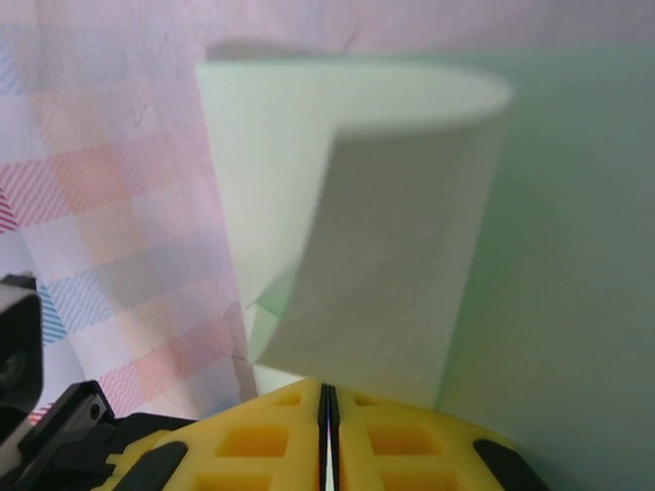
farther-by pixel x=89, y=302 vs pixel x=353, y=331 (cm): 23.5
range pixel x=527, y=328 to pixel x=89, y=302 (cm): 33.9
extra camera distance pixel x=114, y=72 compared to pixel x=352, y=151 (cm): 5.7
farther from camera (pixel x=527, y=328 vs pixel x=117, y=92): pixel x=117, y=92
